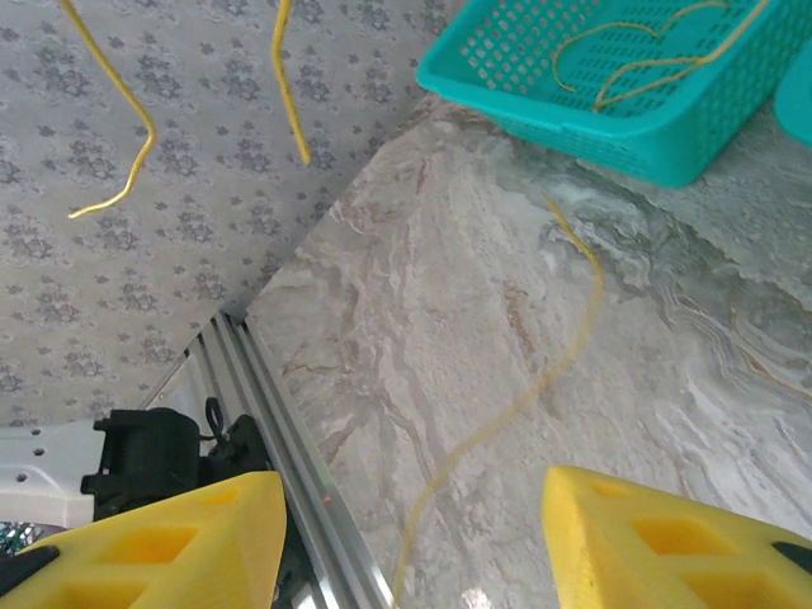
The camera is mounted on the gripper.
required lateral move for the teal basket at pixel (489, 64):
right
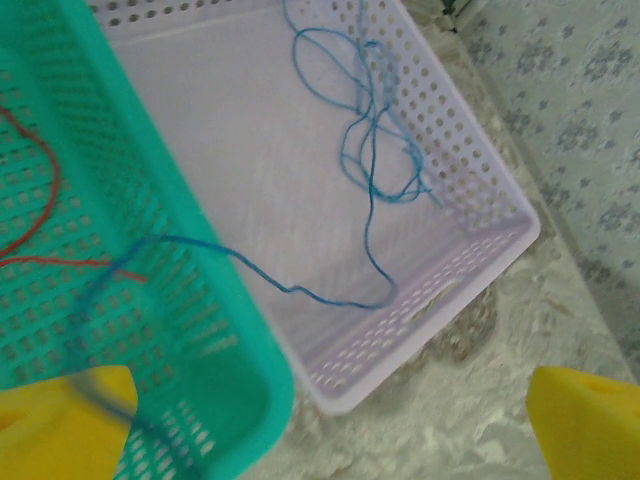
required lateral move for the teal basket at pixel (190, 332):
left
